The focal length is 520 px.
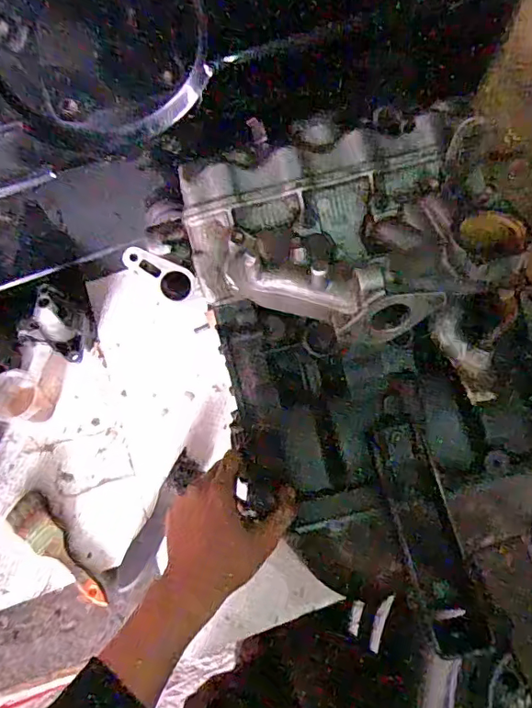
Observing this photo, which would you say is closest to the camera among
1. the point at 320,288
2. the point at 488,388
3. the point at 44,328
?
the point at 320,288

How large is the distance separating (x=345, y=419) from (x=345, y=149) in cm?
27.1

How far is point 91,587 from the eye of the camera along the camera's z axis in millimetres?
668

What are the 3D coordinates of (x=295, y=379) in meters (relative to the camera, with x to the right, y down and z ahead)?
(0.030, 0.026, 0.527)

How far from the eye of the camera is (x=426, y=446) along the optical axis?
527 millimetres

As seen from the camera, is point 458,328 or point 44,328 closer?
point 458,328

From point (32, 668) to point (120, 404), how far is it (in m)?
0.349

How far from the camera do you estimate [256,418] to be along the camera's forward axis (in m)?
0.528

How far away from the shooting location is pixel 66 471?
72.9 centimetres

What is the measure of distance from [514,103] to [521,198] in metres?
0.122

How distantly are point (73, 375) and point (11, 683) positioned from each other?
15.80 inches

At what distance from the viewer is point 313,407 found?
0.528 meters

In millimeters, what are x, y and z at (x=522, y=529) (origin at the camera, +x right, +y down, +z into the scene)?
(251, 171, 515)

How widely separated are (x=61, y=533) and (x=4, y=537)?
0.078m

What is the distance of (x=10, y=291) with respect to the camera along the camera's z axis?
73.7 centimetres

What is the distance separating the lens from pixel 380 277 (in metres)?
0.405

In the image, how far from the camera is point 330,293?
1.435 ft

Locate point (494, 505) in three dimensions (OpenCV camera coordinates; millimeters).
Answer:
(221, 146, 508)

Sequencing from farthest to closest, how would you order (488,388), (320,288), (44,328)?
(44,328)
(488,388)
(320,288)

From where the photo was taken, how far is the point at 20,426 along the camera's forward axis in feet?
2.386

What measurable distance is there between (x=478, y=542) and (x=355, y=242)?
12.38 inches

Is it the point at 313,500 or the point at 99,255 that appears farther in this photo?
the point at 99,255

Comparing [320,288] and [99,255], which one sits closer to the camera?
[320,288]
